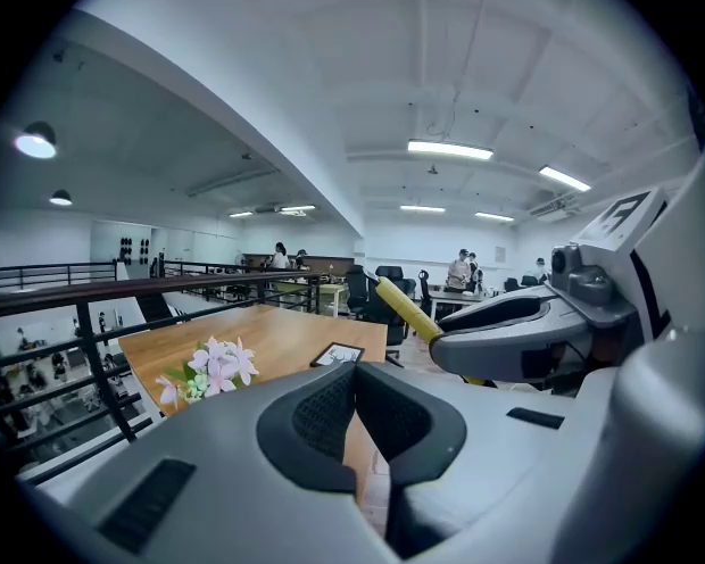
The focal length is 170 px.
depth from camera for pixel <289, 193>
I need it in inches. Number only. 188.3
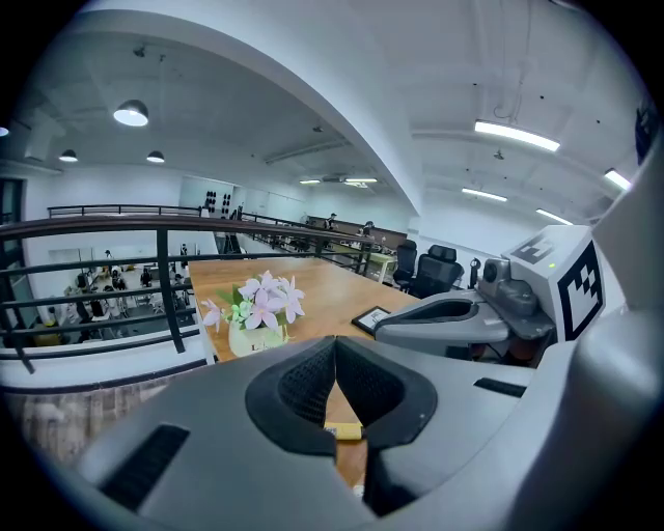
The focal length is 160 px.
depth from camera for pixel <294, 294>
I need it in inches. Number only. 12.6
